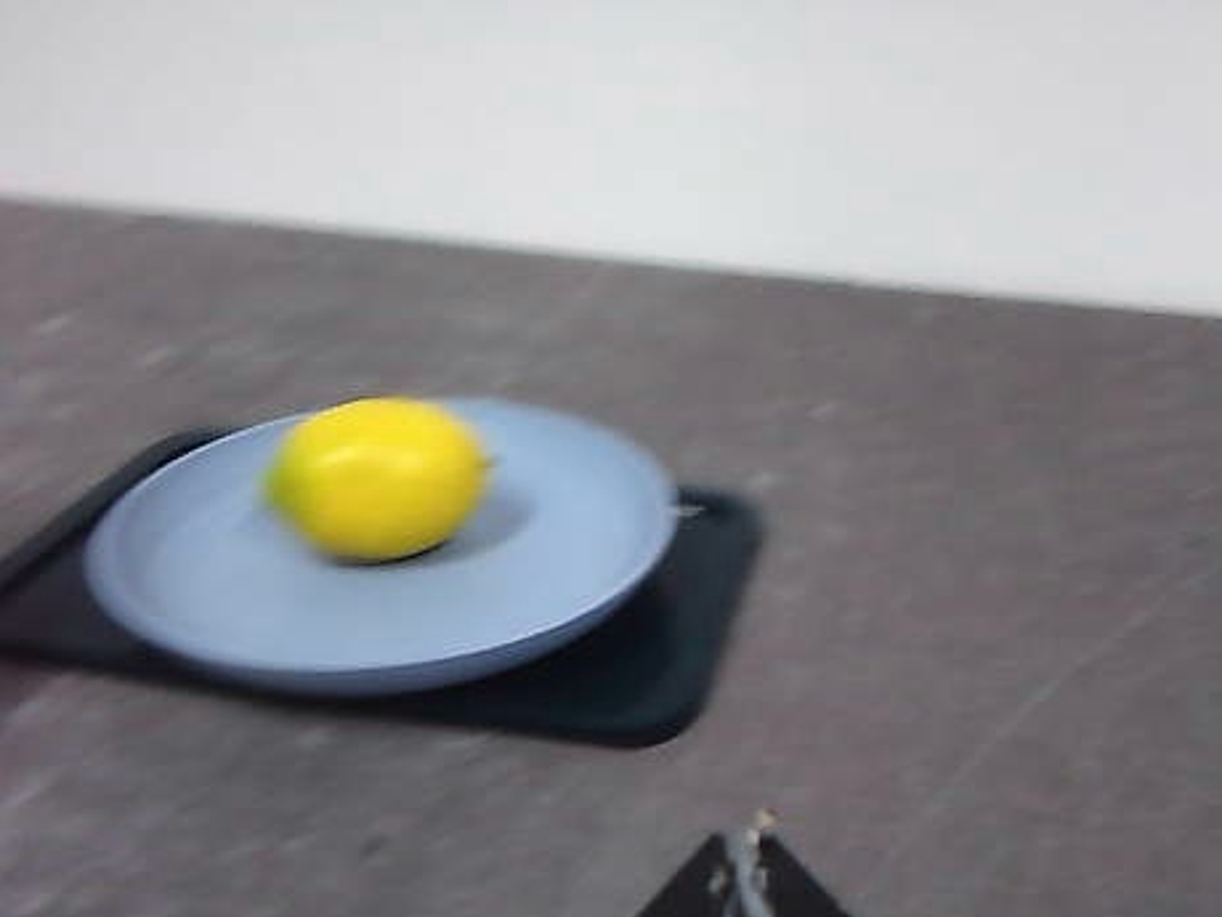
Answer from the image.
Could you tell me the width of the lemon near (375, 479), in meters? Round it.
about 0.07 m

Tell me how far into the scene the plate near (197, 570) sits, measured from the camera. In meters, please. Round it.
about 0.43 m

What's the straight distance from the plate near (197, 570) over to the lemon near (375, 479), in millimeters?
about 79 mm

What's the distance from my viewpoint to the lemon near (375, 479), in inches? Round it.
about 16 in

